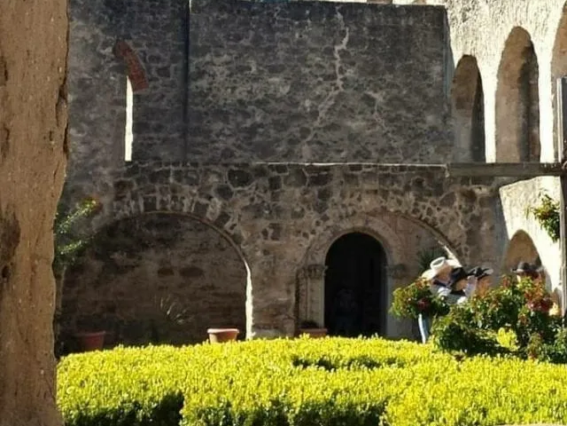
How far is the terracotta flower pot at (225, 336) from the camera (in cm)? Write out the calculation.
Edge pixels: (207, 335), (239, 335)
Physical span: about 33.5 cm
Span in pixels = 239 - 207 = 32 px
Focal length: about 1440 px
Distance from the camera = focal length * physical span / span in pixels = 1440 * 33.5 / 32 = 1507.5 cm
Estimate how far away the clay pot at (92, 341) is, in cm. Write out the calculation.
Edge pixels: (78, 340), (105, 340)
Physical span: about 29.9 cm
Span in pixels = 105 - 78 = 27 px
Distance from the camera = focal length * physical span / span in pixels = 1440 * 29.9 / 27 = 1594.7 cm
